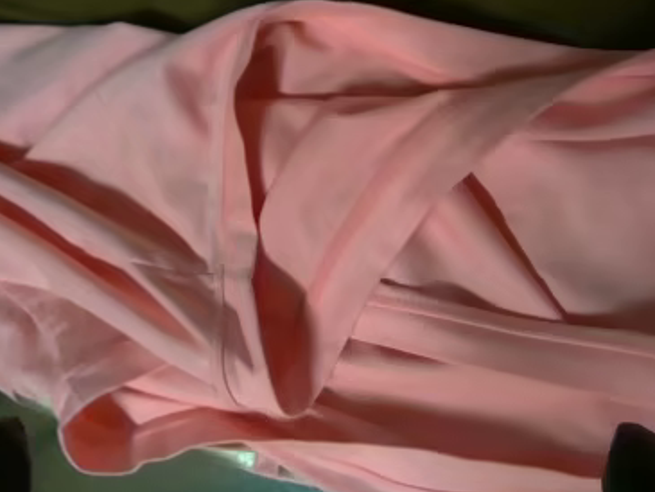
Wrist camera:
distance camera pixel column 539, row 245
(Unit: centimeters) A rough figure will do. Roughly 19 cm.
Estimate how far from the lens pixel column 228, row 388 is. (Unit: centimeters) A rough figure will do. 21 cm, roughly.
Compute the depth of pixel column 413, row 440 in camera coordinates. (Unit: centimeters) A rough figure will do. About 20 cm from the camera.
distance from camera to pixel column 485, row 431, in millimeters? That's 193 mm.
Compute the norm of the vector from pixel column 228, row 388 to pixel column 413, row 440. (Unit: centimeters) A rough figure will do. ~7 cm
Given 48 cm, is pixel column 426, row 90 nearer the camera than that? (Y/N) Y
